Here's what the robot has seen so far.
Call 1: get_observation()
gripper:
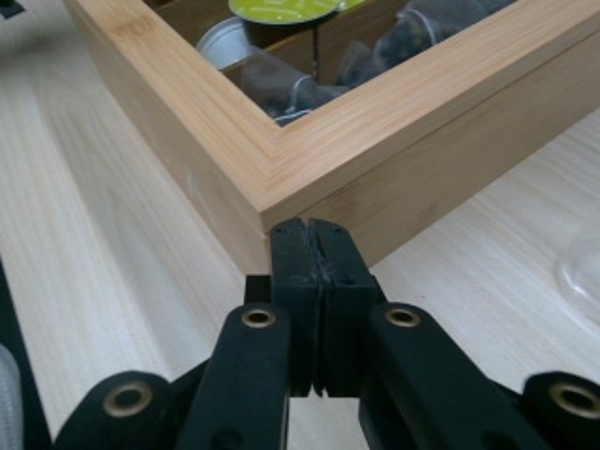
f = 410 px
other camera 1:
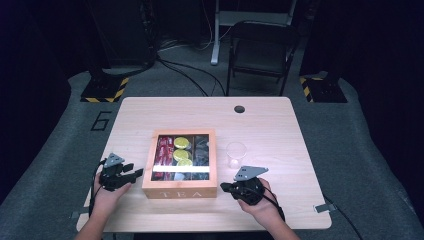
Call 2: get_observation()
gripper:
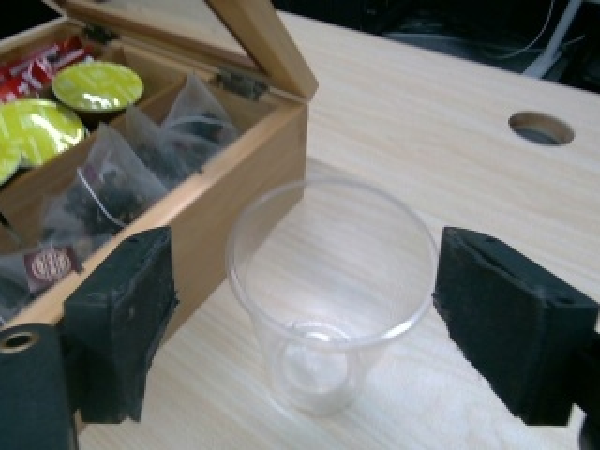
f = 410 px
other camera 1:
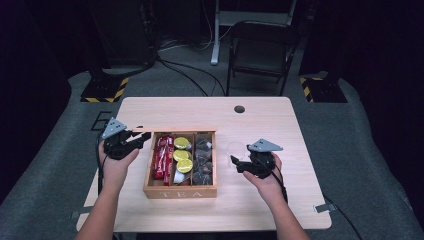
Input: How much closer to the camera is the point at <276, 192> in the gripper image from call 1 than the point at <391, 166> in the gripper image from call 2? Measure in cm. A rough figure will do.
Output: 20 cm.
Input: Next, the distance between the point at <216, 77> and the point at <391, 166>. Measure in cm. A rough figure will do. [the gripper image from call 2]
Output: 14 cm.
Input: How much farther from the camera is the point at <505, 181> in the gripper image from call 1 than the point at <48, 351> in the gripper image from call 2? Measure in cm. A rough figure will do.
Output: 17 cm.
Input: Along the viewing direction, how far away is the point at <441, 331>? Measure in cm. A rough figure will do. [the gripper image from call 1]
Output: 7 cm.
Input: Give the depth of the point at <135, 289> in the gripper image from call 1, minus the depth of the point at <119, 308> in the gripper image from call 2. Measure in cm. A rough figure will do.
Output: 13 cm.
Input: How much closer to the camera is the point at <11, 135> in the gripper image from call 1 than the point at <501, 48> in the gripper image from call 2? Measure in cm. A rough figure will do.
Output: 158 cm.
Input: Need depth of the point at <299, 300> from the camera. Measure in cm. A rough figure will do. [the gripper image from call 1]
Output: 8 cm.
